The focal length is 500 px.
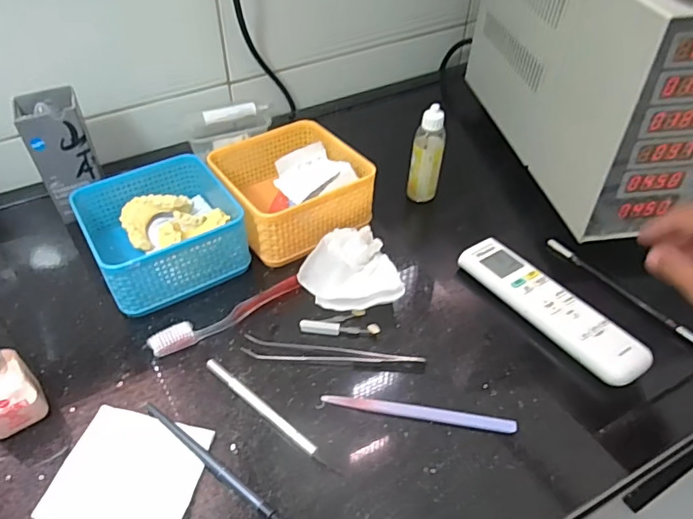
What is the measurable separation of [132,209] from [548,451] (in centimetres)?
42.1

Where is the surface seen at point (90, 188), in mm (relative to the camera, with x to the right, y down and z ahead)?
(-245, -67, 463)

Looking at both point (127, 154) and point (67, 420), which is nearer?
point (67, 420)

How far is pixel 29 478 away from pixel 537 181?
55.0cm

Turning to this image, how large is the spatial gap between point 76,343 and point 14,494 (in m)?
0.130

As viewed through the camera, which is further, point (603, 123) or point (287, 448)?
point (603, 123)

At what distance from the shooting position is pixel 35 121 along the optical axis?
44.9 cm

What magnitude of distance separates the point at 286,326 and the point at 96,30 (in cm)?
52.7

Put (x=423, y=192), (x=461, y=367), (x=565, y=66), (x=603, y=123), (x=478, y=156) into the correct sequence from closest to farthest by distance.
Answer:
(x=461, y=367) → (x=603, y=123) → (x=565, y=66) → (x=423, y=192) → (x=478, y=156)

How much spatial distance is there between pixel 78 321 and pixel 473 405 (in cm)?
34.2

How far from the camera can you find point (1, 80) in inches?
23.05

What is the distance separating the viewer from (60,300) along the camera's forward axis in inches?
17.35

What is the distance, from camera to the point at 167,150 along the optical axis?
66.2 cm

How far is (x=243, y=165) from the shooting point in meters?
0.538

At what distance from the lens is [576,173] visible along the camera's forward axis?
0.496 m

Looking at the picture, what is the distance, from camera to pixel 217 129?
67.7 cm

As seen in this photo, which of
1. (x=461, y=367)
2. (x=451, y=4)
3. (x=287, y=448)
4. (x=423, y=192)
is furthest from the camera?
(x=451, y=4)

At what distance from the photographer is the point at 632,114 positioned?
0.427 metres

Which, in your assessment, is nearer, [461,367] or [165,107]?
[461,367]

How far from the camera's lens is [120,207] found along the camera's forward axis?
0.485 m

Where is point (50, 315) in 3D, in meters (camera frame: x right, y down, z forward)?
(-0.269, 0.051, 0.428)

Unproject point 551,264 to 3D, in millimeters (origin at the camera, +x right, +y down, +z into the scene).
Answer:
(216, 8, 548)
